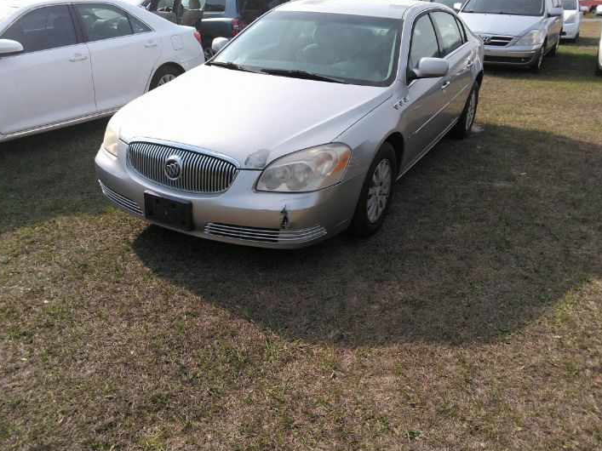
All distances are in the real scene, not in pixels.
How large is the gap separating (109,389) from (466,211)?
3185mm

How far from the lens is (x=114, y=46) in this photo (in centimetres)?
620

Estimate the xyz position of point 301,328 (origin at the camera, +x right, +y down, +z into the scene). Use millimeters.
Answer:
(4, 574, 3115)

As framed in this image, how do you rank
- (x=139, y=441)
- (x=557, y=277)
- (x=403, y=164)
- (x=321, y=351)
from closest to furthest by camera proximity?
(x=139, y=441) < (x=321, y=351) < (x=557, y=277) < (x=403, y=164)

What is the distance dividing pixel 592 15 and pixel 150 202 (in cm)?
4131

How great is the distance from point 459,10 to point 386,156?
9872mm

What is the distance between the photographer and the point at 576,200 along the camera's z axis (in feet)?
16.0

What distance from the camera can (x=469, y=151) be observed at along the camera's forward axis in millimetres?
6193

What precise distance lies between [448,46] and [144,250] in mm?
3588

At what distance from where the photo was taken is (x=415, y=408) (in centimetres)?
260

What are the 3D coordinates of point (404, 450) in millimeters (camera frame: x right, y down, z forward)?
(439, 954, 2384)

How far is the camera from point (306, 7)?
4.98 m

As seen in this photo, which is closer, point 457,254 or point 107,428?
point 107,428

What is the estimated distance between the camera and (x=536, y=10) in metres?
11.3

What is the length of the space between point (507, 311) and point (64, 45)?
199 inches

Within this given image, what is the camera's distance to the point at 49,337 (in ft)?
9.71

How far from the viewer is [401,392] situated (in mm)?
2688

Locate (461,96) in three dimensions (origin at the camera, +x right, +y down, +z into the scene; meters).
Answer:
(1.70, -1.37, 5.86)

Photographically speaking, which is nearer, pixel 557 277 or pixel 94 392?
pixel 94 392

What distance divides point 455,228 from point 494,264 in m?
0.58

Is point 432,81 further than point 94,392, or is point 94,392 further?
point 432,81

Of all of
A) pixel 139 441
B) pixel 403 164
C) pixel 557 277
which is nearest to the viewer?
pixel 139 441

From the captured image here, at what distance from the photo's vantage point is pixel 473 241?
413cm
